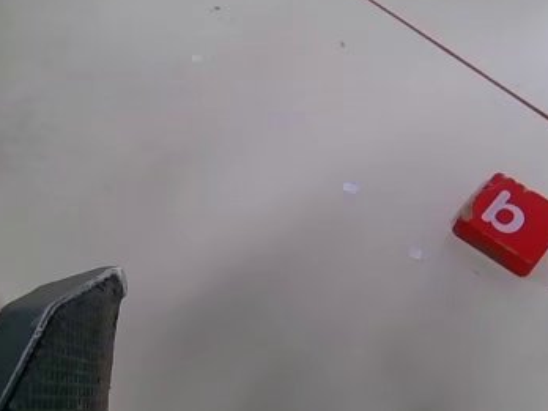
- If the photo were mistakenly rotated 180 degrees and then flipped top-to-bottom, which side of centre would the red block located at (x=507, y=221) be on, left or right?
= left
- Where should a robot be, right or left of the red block located at (x=507, y=221), to push it away from the side edge of the picture it's nearest?
= right
